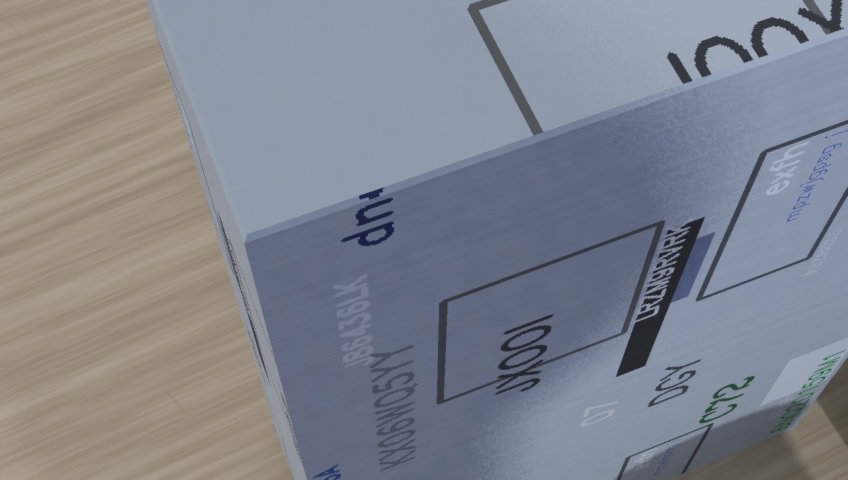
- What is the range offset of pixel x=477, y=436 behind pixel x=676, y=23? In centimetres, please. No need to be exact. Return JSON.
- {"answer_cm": 10}
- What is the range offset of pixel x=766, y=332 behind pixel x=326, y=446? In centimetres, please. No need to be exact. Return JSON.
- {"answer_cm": 5}
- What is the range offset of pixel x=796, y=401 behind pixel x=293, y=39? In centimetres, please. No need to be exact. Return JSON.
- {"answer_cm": 19}
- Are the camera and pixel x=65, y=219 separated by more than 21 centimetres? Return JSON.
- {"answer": true}
